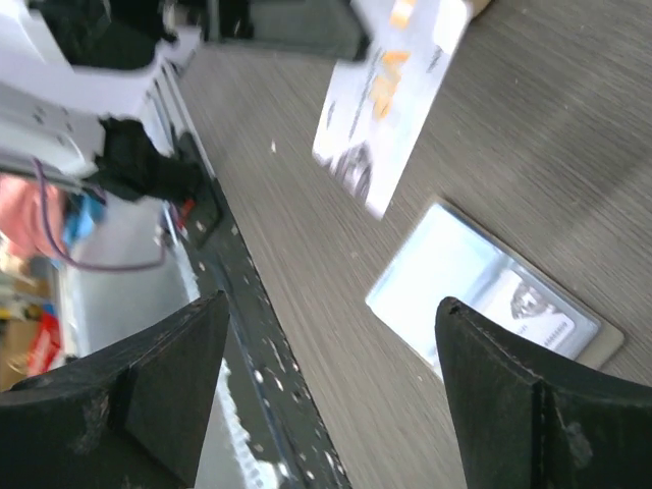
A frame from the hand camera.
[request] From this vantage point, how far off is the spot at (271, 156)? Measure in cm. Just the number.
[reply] 51.6
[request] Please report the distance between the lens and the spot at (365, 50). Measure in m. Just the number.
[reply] 0.168
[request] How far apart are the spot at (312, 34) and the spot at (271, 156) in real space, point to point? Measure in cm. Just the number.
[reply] 34.1
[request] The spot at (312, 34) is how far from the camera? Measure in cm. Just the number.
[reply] 18.0
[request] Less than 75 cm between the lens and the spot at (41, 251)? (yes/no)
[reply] No
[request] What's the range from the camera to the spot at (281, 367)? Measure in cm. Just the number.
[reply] 43.8
